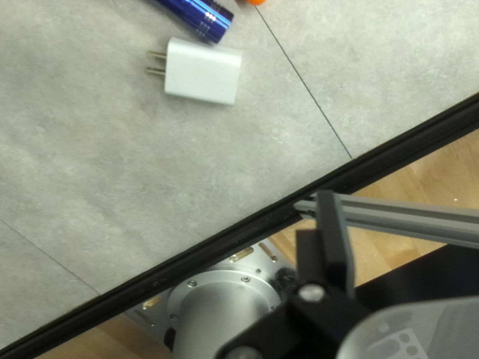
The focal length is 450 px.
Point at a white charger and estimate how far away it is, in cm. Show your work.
Position in the image: (200, 72)
Edge pixels: (188, 97), (197, 44)
Apparent size = sqrt((197 - 188)^2 + (97 - 44)^2) = 54 px
True size: about 3.9 cm
Distance = focal length * true size / apparent size = 450 * 3.9 / 54 = 32.5 cm
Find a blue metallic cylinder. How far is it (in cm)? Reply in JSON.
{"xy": [191, 0], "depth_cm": 30.3}
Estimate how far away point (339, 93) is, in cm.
36.9
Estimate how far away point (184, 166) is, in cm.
39.7
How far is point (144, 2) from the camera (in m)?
0.319
